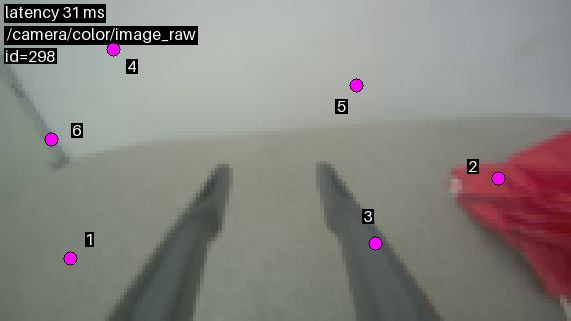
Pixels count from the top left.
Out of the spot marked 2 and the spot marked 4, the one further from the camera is the spot marked 4.
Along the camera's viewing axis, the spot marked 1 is 21 cm out.
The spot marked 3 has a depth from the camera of 6 cm.
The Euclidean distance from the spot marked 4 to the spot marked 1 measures 53 cm.
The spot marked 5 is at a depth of 60 cm.
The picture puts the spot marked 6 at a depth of 65 cm.
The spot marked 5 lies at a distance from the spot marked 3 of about 60 cm.
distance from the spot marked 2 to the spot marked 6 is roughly 106 cm
